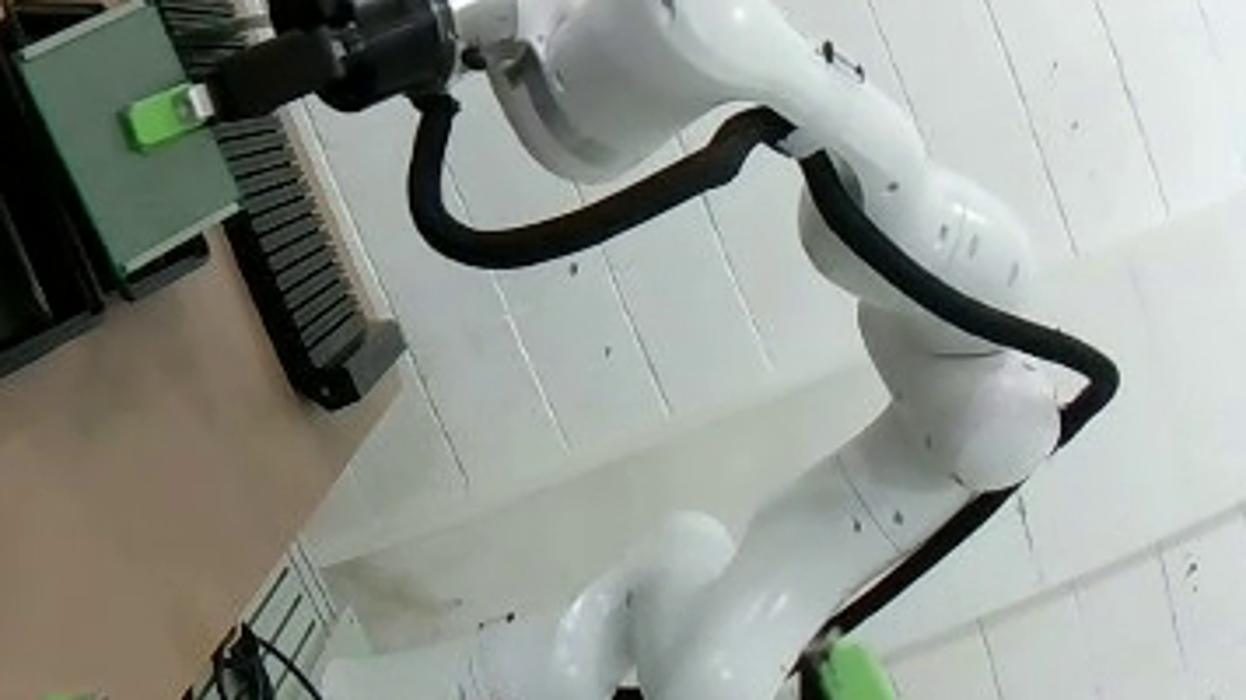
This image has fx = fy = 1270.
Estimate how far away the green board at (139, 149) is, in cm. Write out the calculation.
Physical size ≈ 11.7 cm
Opposite edges: (78, 26), (184, 239)
Size in pixels = √((184 − 78)² + (239 − 26)²) = 238 px
Distance = focal length × physical size / size in pixels = 1270 × 11.7 / 238 = 62.4 cm
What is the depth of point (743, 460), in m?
2.143
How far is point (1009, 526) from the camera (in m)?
2.131
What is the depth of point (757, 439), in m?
2.136
